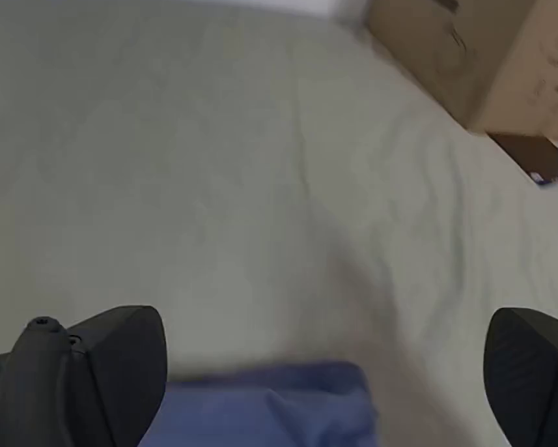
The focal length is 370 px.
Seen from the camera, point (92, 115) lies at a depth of 47.0 centimeters.
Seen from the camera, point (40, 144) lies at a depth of 41.0 centimeters.
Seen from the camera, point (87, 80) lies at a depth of 51.6 centimeters.
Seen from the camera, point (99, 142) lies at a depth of 44.0 centimeters.
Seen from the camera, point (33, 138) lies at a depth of 41.3 centimeters.
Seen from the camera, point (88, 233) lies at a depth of 35.5 centimeters.
